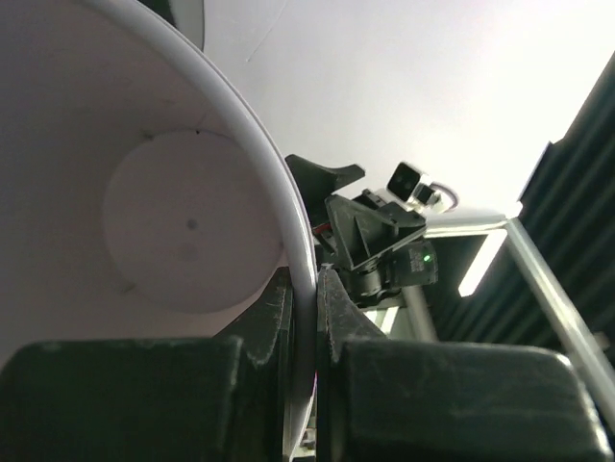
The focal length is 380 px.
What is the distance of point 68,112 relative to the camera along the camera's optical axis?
161 millimetres

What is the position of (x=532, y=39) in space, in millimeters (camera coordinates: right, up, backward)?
(396, 339, -656)

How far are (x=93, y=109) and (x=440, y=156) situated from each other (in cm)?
77.9

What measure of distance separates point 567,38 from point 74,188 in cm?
81.5

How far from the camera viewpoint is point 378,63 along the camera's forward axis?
65.6cm

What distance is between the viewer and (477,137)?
0.80 m

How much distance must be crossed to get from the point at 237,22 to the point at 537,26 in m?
0.51

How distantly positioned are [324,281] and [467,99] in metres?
0.73

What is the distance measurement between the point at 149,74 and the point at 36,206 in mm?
90

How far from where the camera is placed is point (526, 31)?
2.105 feet

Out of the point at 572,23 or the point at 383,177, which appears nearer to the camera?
the point at 572,23

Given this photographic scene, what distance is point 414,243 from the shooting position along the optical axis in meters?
0.48

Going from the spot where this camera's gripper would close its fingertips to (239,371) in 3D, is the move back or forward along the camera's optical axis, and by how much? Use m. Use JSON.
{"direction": "back", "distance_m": 0.112}

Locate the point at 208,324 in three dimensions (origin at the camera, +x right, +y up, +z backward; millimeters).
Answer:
(-52, -48, -197)

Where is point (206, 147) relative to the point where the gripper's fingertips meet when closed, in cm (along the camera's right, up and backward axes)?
(-4.6, 5.7, -2.9)

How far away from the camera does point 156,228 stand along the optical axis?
0.20 metres

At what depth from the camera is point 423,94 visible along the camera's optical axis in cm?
71.3

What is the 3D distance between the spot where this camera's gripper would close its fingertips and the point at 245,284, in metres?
0.06

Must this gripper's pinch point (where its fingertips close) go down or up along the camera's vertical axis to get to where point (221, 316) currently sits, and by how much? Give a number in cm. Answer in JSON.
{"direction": "down", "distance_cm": 2.7}

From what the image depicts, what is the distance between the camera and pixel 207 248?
7.72 inches

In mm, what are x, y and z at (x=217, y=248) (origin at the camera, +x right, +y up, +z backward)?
(-46, -8, -195)

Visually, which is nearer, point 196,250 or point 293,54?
point 196,250

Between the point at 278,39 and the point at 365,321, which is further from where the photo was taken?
the point at 278,39

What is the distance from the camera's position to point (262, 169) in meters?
0.11

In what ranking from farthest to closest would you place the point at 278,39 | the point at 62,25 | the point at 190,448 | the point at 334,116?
the point at 334,116 → the point at 278,39 → the point at 62,25 → the point at 190,448

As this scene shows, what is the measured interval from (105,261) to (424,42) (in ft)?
2.08

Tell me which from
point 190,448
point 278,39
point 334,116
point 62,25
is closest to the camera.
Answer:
point 190,448
